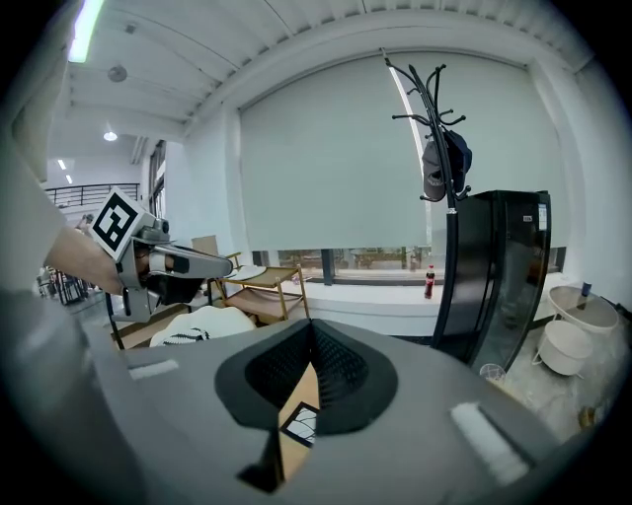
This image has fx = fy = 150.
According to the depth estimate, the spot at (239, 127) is 1.36 metres from the camera.
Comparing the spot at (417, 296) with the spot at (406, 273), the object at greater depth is the spot at (406, 273).
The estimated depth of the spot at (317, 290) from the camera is 1.24 metres.
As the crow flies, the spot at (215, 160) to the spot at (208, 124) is 0.62 metres.
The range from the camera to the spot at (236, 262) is 1.21 metres.
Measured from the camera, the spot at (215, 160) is 1.33 metres away.
